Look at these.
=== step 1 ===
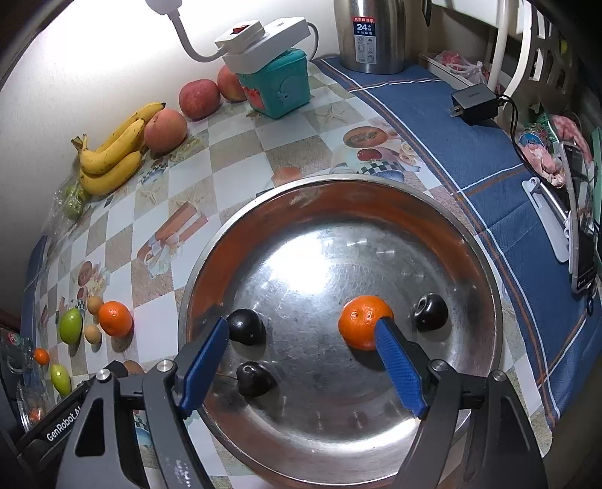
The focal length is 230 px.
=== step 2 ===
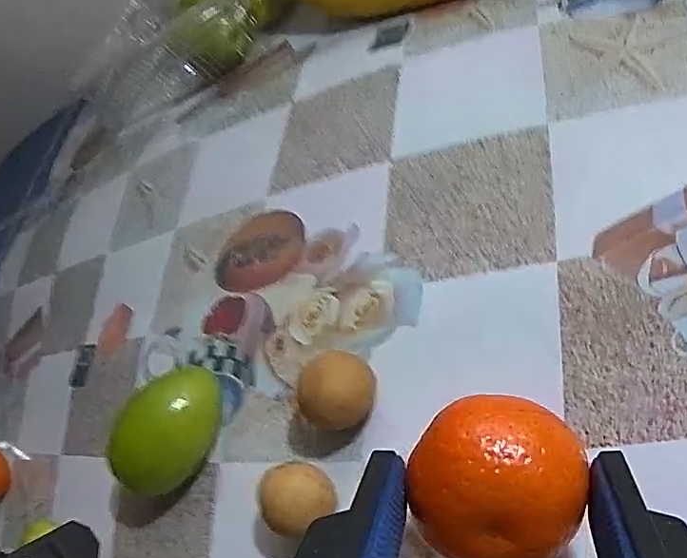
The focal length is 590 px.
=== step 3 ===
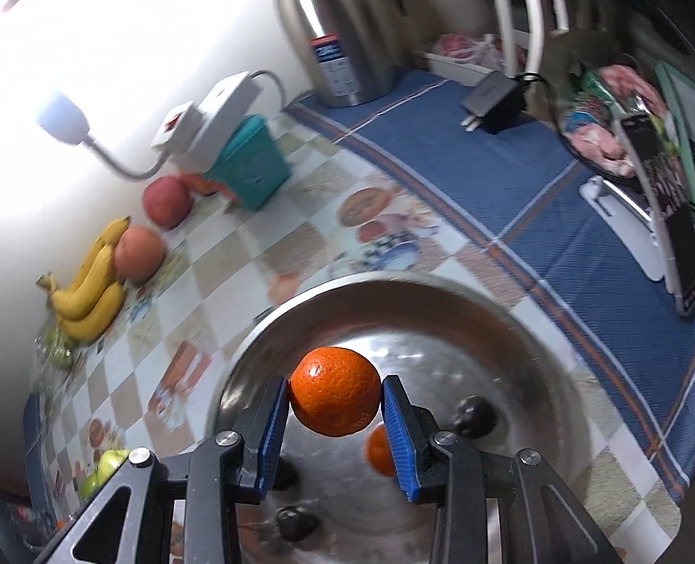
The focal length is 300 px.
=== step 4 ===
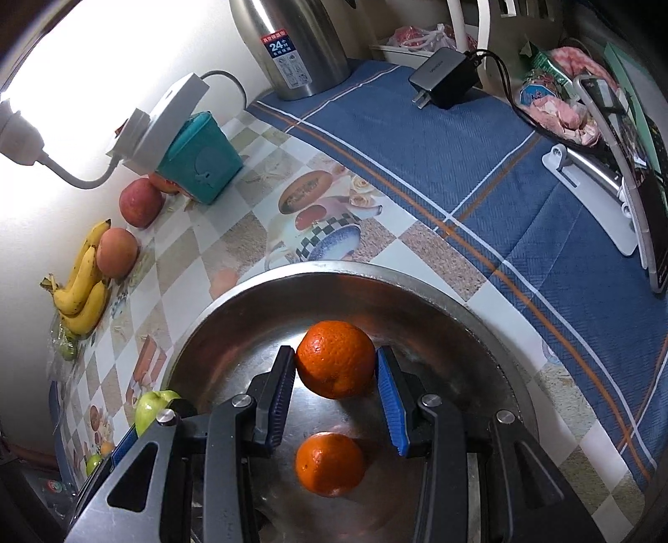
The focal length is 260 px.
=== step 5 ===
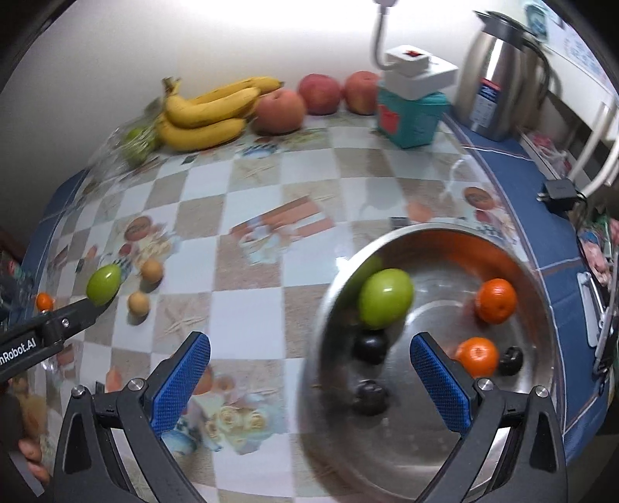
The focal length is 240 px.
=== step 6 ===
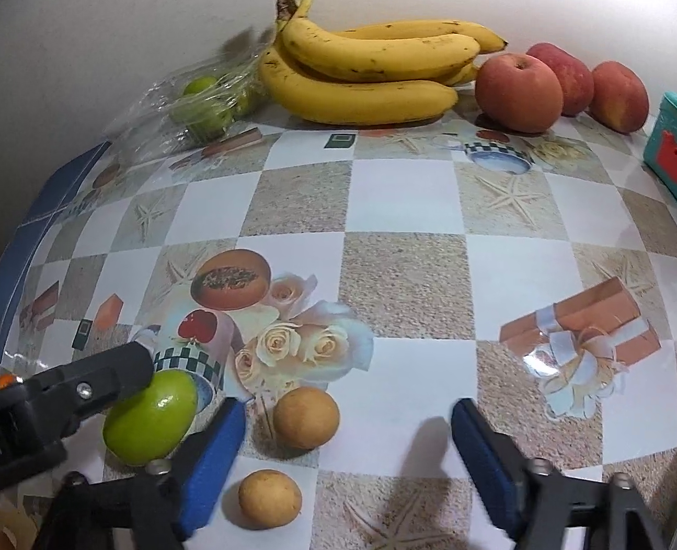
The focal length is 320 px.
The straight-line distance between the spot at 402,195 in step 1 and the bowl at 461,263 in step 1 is 2.8 inches.
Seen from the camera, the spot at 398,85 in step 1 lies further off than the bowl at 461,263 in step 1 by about 5.1 inches.
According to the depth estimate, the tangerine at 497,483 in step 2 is 4.1 inches from the camera.
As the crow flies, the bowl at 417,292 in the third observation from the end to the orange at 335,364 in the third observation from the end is 2.0 inches.
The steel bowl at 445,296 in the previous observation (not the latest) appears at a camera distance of 7.4 inches.
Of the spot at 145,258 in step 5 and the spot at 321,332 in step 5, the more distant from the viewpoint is the spot at 145,258 in step 5.
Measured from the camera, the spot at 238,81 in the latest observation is 9.2 inches away.
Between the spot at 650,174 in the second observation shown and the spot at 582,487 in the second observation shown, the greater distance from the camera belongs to the spot at 650,174 in the second observation shown.
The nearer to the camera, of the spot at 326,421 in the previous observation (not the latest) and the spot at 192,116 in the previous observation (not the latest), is the spot at 326,421 in the previous observation (not the latest).
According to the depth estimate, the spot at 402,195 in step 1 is 6.4 inches from the camera.
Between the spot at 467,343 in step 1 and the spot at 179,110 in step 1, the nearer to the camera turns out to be the spot at 467,343 in step 1.
